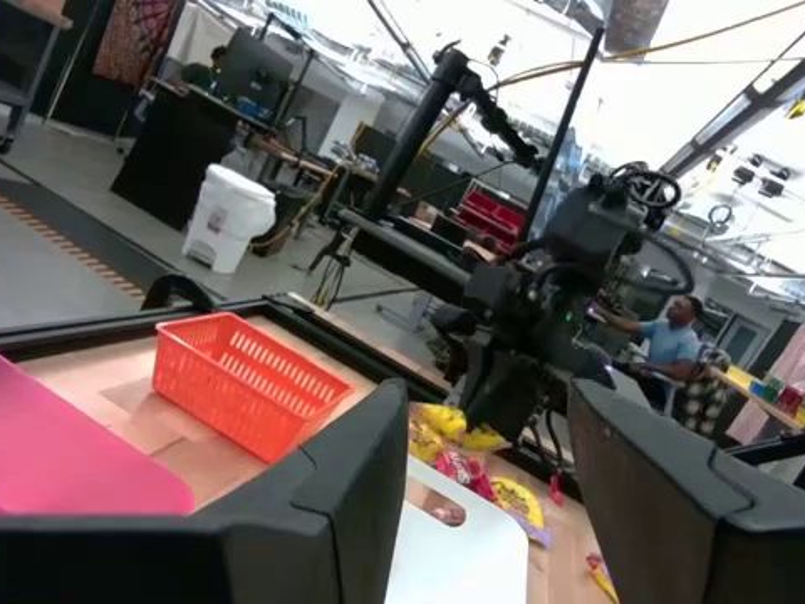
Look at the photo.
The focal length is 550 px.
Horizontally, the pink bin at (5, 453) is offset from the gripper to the left.
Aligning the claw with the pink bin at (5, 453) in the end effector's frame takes 24 centimetres left and 12 centimetres down.
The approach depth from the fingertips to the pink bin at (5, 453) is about 15 centimetres.
